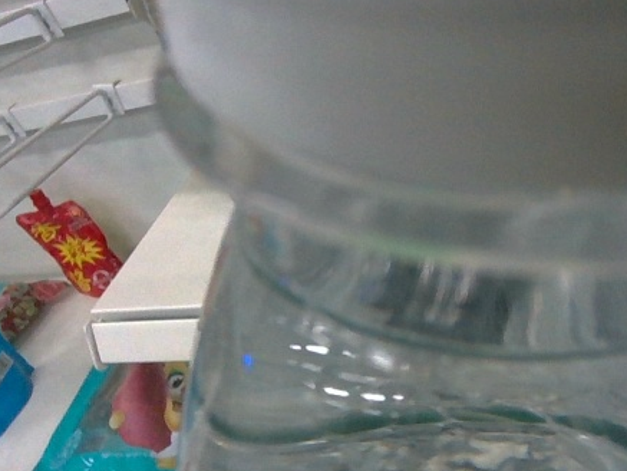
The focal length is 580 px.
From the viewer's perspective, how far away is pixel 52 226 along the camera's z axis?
79.0cm

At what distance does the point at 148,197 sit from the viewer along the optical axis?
0.79 metres

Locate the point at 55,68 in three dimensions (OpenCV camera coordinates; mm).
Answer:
(-291, -190, 683)

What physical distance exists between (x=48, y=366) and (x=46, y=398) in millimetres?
60

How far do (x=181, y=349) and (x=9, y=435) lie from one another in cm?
44.1

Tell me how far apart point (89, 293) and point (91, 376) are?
197mm

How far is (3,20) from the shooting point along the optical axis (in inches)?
24.08

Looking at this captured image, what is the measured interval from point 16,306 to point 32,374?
113mm

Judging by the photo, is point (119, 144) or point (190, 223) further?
point (119, 144)

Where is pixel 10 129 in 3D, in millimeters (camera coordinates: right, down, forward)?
(-359, -125, 721)

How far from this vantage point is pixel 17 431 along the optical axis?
2.250 feet

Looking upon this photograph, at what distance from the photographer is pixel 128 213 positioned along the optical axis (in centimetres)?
81.9

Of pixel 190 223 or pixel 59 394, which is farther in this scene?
pixel 59 394

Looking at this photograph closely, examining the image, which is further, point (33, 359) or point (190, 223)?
point (33, 359)

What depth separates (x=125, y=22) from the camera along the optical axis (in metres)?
0.63

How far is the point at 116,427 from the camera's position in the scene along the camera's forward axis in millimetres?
581

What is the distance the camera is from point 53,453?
61.3 cm

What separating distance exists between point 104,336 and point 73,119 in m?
0.40

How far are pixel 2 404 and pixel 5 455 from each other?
6.3cm

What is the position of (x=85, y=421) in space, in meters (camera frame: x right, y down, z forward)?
(-0.239, 0.197, 0.621)

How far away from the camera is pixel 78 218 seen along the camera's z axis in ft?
2.57
